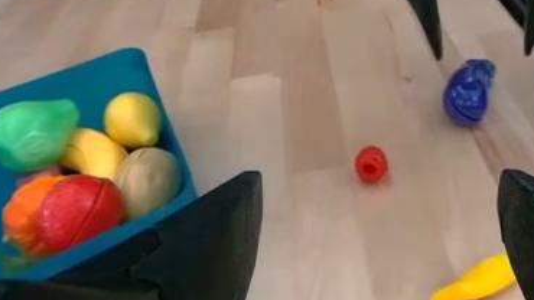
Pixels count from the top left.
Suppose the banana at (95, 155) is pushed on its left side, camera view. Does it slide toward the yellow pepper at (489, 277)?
yes
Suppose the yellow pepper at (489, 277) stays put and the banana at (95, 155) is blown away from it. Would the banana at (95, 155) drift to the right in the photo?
no
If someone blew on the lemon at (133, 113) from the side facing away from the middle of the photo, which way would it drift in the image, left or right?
right
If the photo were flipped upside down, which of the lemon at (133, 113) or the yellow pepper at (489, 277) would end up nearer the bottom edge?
the lemon
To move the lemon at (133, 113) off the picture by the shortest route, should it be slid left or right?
left
